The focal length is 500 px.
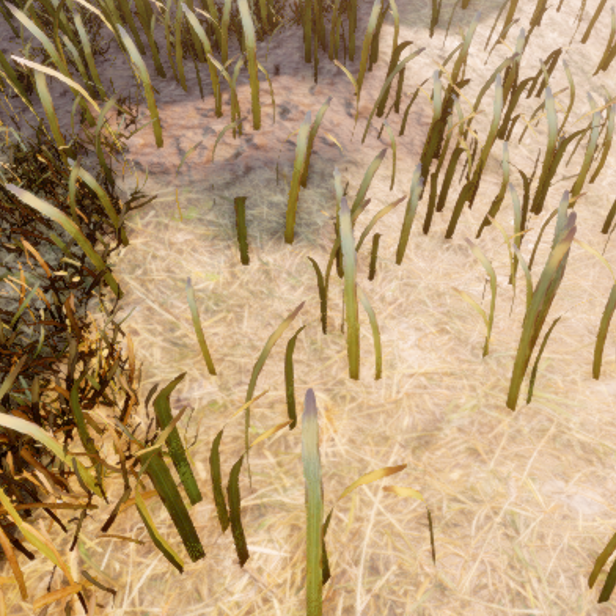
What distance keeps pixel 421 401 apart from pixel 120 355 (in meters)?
1.77

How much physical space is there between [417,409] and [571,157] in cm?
347

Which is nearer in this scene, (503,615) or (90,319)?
(503,615)

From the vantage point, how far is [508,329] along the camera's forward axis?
3.35 meters

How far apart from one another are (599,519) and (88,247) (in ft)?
10.4

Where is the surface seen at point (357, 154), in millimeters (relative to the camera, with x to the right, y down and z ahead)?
(497, -1448, 4749)

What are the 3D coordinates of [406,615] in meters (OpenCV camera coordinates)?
(0.38, 1.16, 1.85)

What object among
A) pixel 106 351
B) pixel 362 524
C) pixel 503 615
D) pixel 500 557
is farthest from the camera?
pixel 106 351

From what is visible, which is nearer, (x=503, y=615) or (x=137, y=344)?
(x=503, y=615)

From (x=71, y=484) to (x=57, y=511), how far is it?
151 millimetres

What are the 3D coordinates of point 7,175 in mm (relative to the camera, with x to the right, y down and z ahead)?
(-2335, -1049, 4355)

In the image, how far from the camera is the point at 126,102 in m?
4.91

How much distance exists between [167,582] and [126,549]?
0.28 metres

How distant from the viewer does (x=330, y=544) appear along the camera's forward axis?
2.14 metres

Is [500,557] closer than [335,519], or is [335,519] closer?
[500,557]

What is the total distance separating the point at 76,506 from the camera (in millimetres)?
2436

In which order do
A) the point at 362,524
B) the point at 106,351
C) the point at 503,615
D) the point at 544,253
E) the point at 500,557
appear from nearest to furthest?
the point at 503,615 < the point at 500,557 < the point at 362,524 < the point at 106,351 < the point at 544,253

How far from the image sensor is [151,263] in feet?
12.6

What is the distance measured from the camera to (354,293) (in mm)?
2769

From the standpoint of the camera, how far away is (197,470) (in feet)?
8.56

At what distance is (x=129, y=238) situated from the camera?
397 cm

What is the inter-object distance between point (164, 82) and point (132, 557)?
4.40 meters

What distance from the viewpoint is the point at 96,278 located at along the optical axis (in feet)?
11.2
